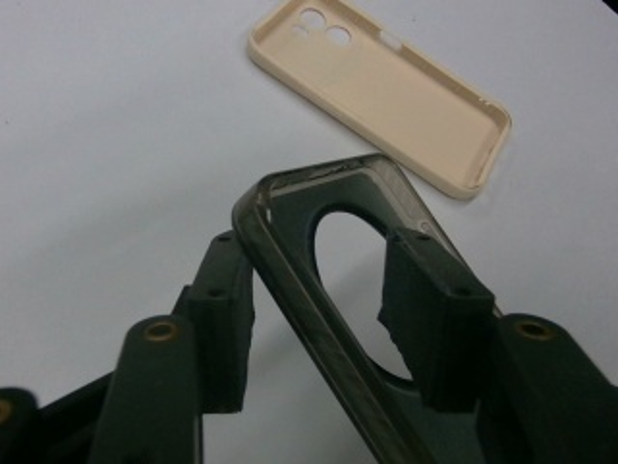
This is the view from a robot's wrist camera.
Please tell me the depth of the beige matte case at [383, 91] as seen from the camera. Use centimetres. Number only.
Answer: 27
Depth order question: does point [194, 49] come after point [338, 426] going away from the camera?
Answer: yes
depth of point [481, 300]
Use centimetres. Number only.
Answer: 7
I'd like to know the distance between point [170, 290] and point [35, 312]. Use centimetres. Number only.
Answer: 6
